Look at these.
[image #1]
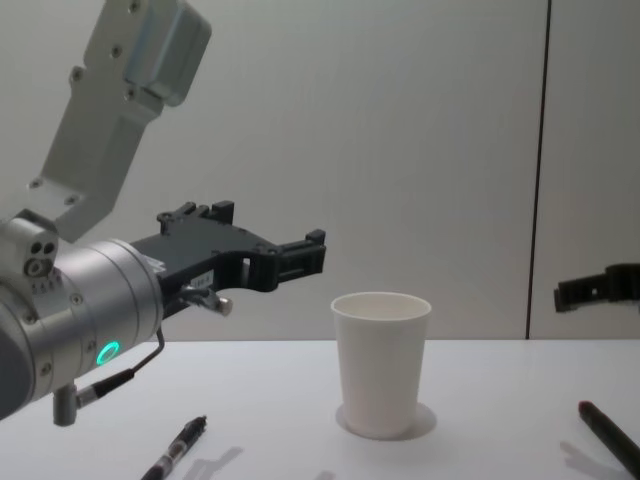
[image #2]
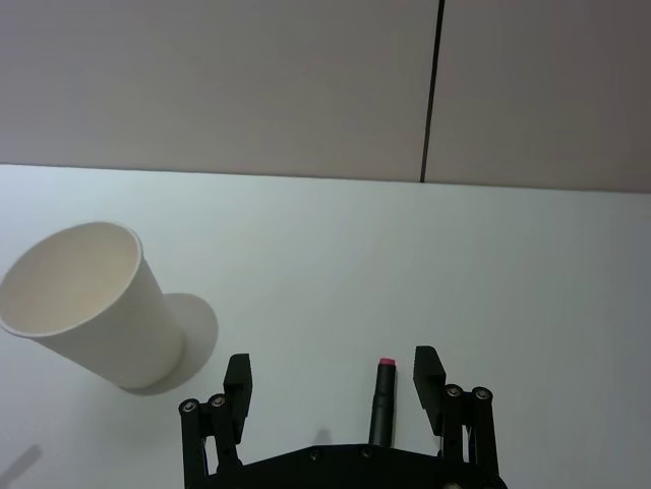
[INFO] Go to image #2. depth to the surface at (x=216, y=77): 0.403 meters
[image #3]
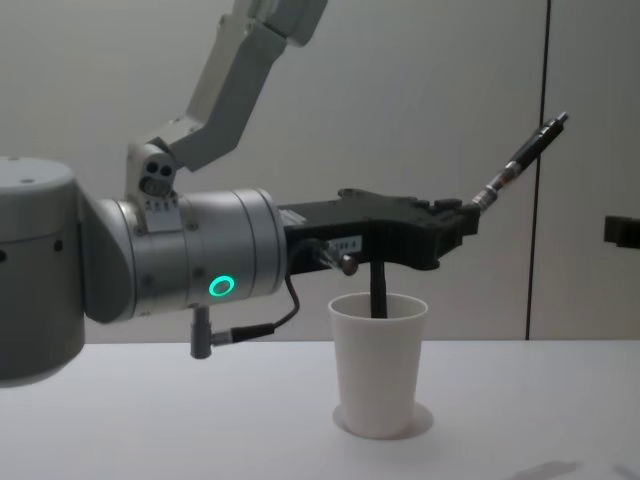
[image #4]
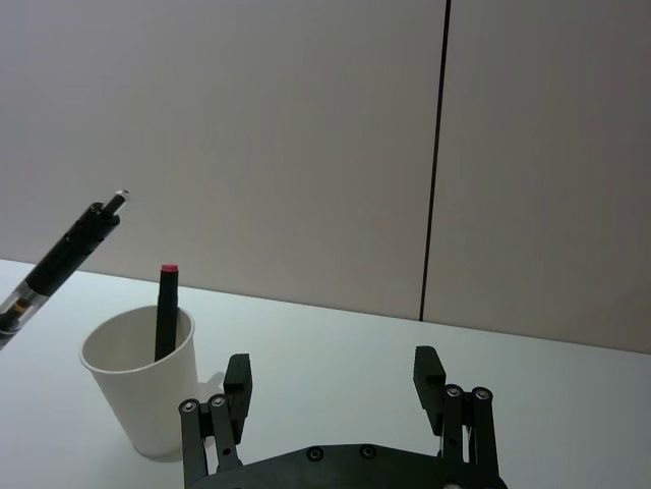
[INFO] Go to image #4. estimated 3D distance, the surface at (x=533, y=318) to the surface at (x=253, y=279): 0.377 meters
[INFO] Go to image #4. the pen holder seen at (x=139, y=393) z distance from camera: 0.313 meters
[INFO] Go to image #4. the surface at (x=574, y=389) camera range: 0.436 meters
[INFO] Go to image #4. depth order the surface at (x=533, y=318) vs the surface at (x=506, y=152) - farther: the surface at (x=533, y=318)
